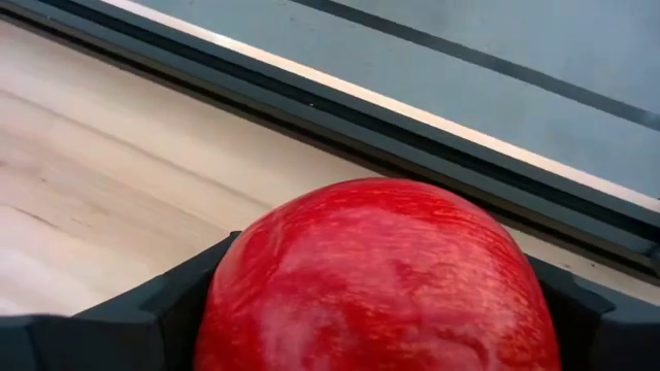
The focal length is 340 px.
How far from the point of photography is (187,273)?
7.3 centimetres

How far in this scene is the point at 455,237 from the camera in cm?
6.5

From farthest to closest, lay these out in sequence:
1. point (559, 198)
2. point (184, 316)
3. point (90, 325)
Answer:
point (559, 198)
point (184, 316)
point (90, 325)

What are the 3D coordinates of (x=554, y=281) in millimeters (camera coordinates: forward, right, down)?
(71, 49, 20)

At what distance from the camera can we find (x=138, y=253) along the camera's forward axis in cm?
13.4

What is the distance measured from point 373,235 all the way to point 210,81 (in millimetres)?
123

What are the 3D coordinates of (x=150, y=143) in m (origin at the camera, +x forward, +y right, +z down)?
(0.153, -0.082, -0.020)

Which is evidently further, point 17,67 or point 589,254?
point 17,67

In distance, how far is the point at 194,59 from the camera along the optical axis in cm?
15.6

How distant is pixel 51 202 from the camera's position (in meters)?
0.14

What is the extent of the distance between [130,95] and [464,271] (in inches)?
6.76

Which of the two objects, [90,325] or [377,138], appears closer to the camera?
[90,325]

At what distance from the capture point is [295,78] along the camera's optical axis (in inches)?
6.07

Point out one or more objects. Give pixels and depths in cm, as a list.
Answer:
- red apple (376, 278): 5.9 cm

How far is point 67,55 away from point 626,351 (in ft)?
0.79

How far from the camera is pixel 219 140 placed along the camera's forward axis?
15.5cm

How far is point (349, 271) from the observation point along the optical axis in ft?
0.20

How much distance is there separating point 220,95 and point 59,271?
0.328ft
